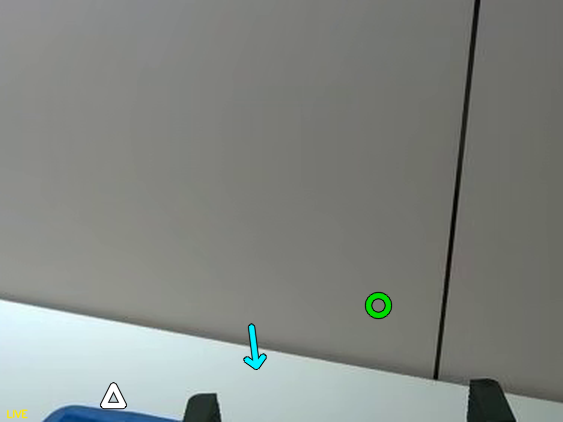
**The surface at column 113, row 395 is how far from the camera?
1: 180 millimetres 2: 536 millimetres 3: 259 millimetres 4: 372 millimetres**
2: 536 millimetres

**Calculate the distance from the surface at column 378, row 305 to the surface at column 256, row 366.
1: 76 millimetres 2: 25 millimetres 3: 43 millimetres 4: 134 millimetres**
4: 134 millimetres

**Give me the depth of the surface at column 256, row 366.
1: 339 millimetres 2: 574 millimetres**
2: 574 millimetres

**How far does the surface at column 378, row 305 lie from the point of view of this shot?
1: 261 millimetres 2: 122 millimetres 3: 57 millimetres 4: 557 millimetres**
4: 557 millimetres

